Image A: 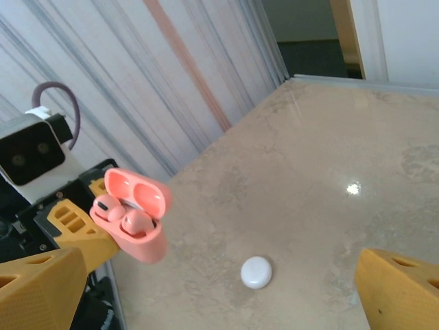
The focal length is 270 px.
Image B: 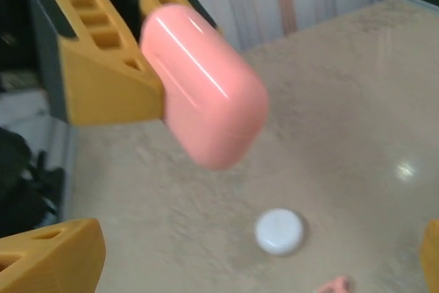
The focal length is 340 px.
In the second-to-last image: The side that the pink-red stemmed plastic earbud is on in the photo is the left.
